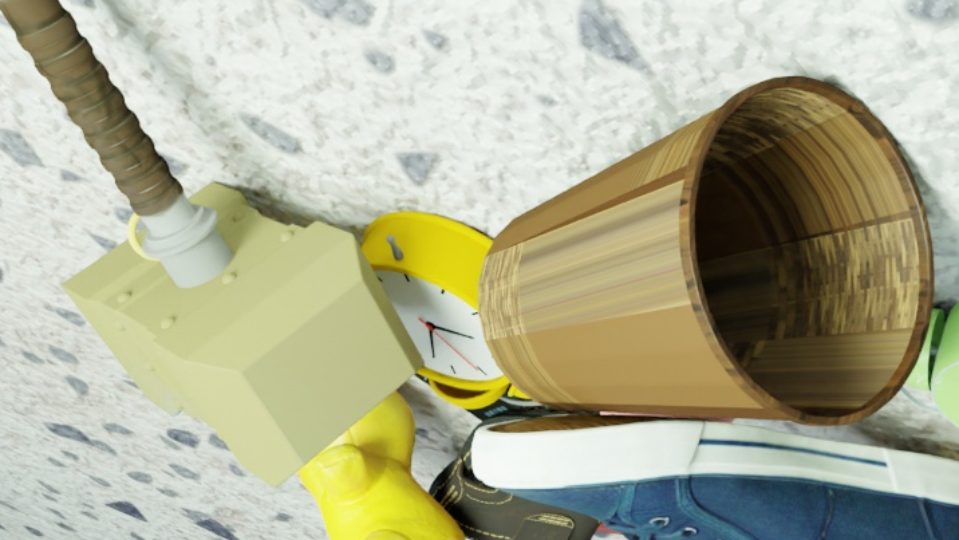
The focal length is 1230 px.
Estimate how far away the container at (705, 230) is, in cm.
52.5
